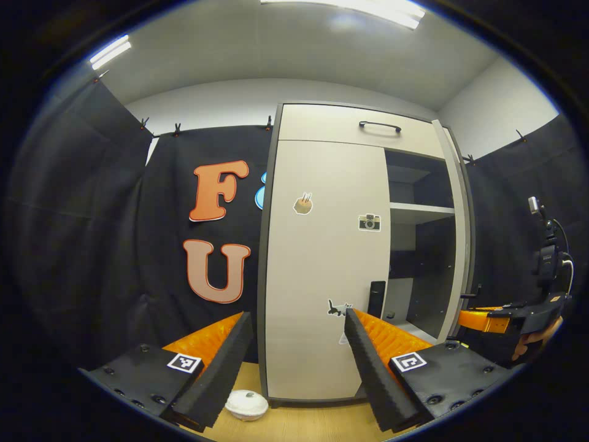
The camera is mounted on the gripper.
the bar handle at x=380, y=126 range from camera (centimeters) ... 43
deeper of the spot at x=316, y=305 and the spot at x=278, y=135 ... spot at x=278, y=135
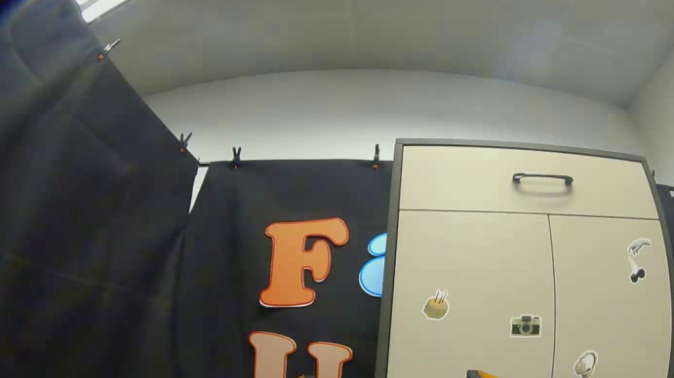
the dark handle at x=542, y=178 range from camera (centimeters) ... 48
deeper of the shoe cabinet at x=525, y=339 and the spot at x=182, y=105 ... spot at x=182, y=105
